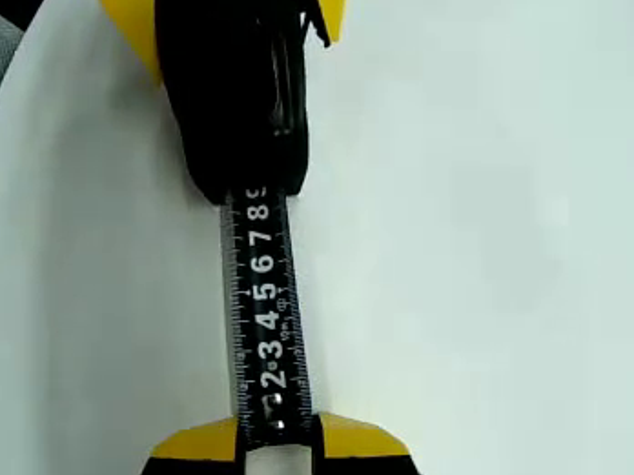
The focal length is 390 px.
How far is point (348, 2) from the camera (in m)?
0.196
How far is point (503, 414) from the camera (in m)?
0.118
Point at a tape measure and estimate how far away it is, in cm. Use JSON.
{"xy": [274, 406], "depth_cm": 11.5}
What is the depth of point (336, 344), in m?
0.133
